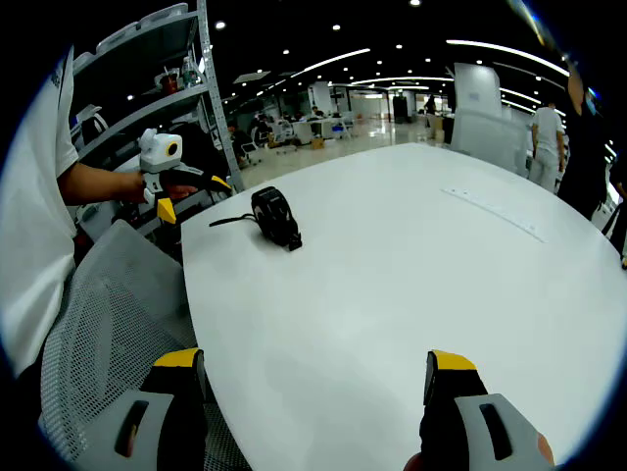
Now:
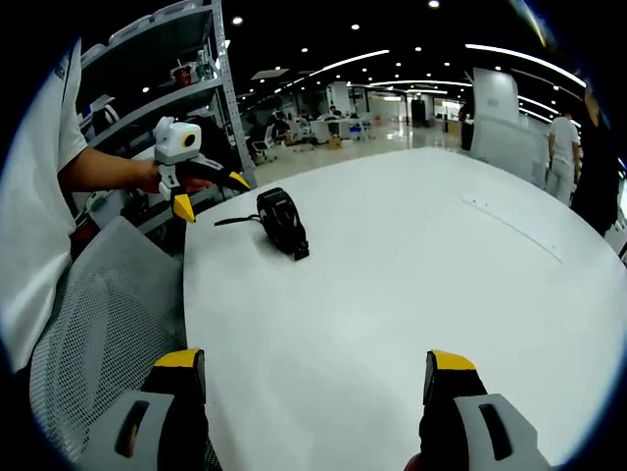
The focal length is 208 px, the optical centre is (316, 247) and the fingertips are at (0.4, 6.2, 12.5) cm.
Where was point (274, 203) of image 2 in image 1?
[269, 200]
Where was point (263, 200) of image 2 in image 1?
[257, 198]
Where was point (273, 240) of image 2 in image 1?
[268, 235]
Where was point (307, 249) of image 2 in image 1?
[300, 240]
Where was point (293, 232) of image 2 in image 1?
[286, 226]
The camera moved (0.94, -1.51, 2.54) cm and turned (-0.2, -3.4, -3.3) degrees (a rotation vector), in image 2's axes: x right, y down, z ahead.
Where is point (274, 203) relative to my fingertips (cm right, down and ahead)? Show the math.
In image 1: (269, 200)
Lens distortion: too large to triangulate
Depth ~ 30.2 cm
Right of the camera ~ -6.2 cm
Down from the camera ~ -6.6 cm
Offset = (right, down, depth) - fingertips = (-6.2, -6.6, 30.2) - (0.4, 6.2, 12.5) = (-6.6, -12.8, 17.7) cm
Between the fingers? no
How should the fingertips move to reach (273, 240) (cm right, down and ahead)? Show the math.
In image 1: (268, 235)
Lens distortion: small
Without the rotation = (268, 235) rotated by (0.2, 3.4, 3.3) degrees = (282, 232)
Disparity in x = 282 - 273 = 9 px, too small to triangulate
Depth ~ 34.0 cm
Right of the camera = (x - centre x) * depth / focal length = (273 - 316) * 34.0 / 208 = -7.0 cm
Down from the camera = (y - centre y) * depth / focal length = (240 - 247) * 34.0 / 208 = -1.1 cm
Offset = (right, down, depth) - fingertips = (-7.0, -1.1, 34.0) - (0.4, 6.2, 12.5) = (-7.4, -7.3, 21.5) cm
Between the fingers? no
